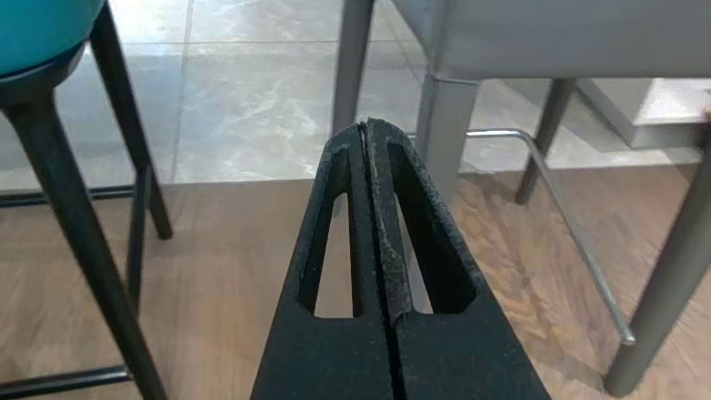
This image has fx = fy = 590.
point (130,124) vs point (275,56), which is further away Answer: point (275,56)
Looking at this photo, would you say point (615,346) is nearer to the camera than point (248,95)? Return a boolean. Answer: true
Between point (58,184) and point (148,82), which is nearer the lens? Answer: point (58,184)
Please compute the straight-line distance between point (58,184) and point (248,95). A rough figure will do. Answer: 931 mm
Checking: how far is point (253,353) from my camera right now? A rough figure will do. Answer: 911 mm
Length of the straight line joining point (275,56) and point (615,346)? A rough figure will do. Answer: 1079 mm
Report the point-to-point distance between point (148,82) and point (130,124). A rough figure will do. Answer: 654 mm
